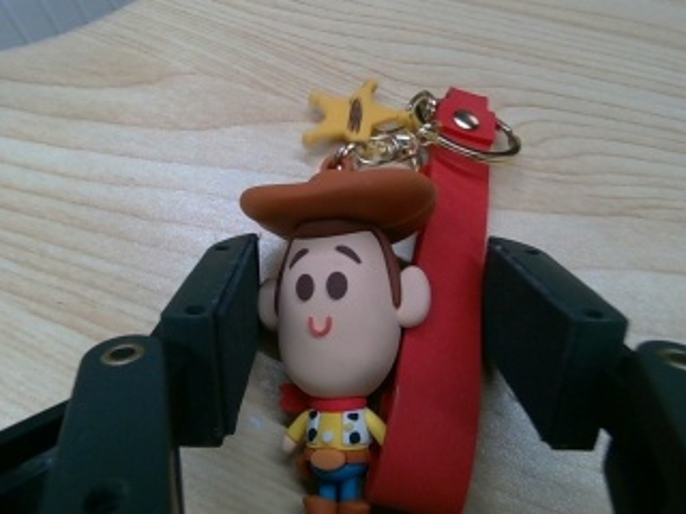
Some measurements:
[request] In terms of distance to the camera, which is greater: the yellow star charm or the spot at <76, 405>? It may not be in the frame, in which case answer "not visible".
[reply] the yellow star charm
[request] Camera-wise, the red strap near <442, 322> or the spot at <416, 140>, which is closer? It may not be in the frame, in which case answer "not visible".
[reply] the red strap near <442, 322>
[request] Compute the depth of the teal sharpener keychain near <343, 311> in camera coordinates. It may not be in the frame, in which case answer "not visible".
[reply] not visible
